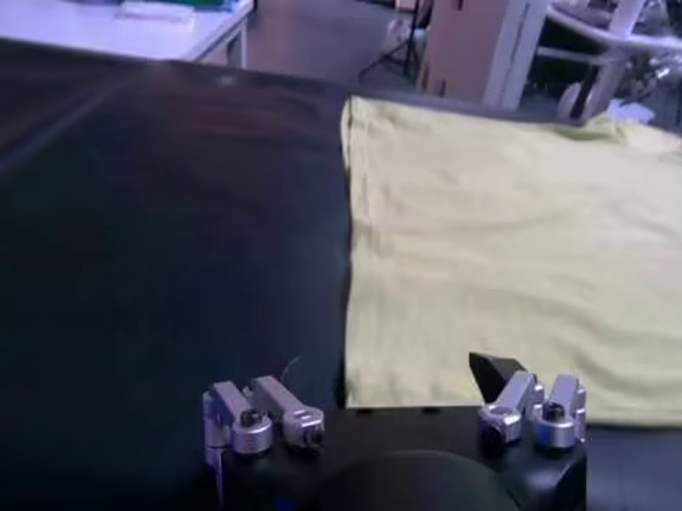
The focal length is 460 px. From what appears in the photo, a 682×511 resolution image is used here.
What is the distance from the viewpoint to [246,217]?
1.248 feet

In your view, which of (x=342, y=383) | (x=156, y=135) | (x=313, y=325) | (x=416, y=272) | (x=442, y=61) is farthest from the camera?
(x=442, y=61)

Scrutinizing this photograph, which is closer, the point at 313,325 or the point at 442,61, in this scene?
the point at 313,325

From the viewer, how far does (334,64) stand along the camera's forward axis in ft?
11.83

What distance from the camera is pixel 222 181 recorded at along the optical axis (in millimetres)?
421

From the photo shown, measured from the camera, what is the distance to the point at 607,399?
0.27 m

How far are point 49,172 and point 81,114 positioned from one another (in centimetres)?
12.4

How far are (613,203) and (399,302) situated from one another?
11.93 inches

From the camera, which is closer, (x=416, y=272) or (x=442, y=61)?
(x=416, y=272)

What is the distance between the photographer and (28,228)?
0.34 metres

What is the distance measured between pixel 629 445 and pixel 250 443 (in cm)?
21.8

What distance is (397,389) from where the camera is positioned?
260mm

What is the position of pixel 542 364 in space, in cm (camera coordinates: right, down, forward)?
(13.0, 7.0, 28.4)

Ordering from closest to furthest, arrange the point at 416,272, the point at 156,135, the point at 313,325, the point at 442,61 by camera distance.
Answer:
the point at 313,325
the point at 416,272
the point at 156,135
the point at 442,61

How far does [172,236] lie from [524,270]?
0.903 feet

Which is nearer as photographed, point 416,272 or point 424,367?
point 424,367

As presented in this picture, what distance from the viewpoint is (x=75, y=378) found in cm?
25.1

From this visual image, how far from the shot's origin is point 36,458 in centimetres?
21.7

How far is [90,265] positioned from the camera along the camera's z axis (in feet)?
1.05

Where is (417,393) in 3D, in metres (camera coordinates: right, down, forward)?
(0.044, 0.079, 0.258)

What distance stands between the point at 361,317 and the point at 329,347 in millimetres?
34

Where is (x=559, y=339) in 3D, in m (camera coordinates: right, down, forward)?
(0.150, 0.058, 0.303)

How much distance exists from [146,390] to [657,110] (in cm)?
397.2
